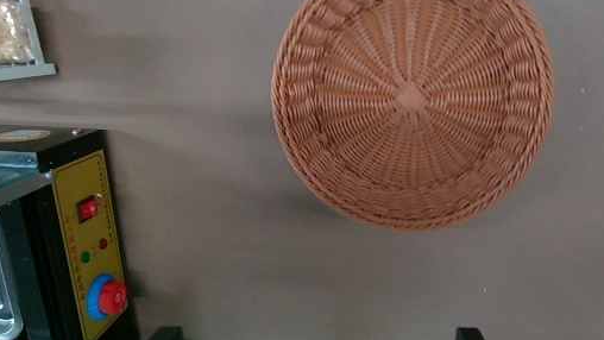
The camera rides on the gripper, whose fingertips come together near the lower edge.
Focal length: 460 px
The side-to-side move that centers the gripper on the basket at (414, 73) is 7.8 cm right.
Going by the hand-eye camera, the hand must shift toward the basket up.
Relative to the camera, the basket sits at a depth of 51.7 cm.
